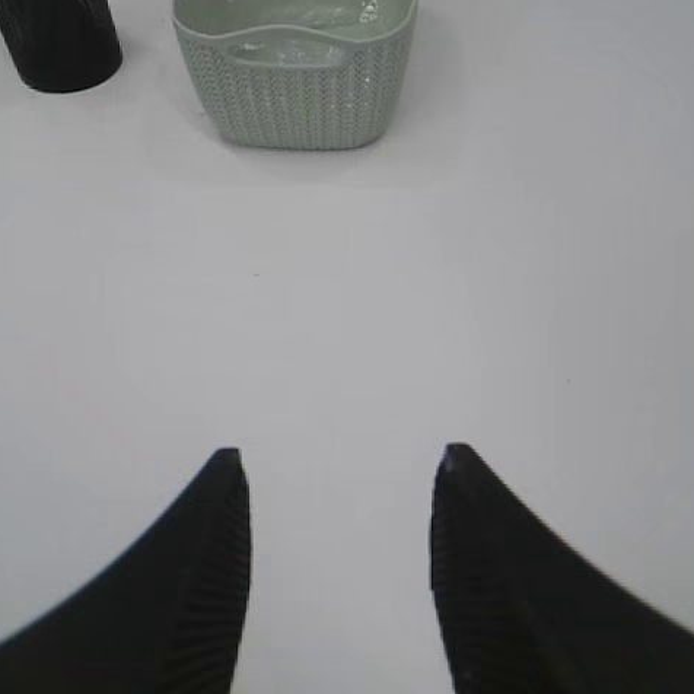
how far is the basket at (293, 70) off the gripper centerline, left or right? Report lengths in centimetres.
1.9 cm left.
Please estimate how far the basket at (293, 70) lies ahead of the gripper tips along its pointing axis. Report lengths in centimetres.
35.2 cm.
